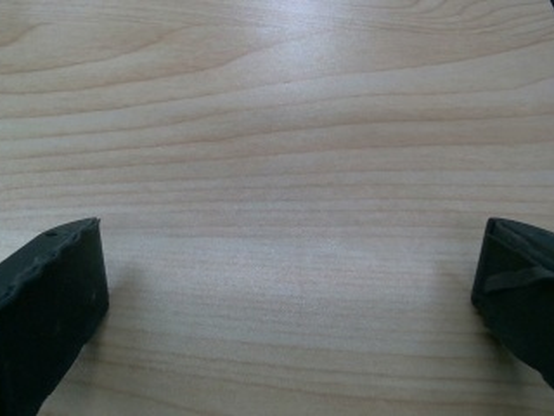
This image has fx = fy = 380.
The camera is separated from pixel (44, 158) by 4.4 inches.
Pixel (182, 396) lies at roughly 3.4 inches from the camera.
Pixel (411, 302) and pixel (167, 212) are 2.8 inches apart.
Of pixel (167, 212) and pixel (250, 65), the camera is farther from pixel (250, 65).
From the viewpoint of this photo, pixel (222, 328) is 3.7 inches away.
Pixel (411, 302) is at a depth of 3.9 inches.
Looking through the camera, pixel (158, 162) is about 4.5 inches away.
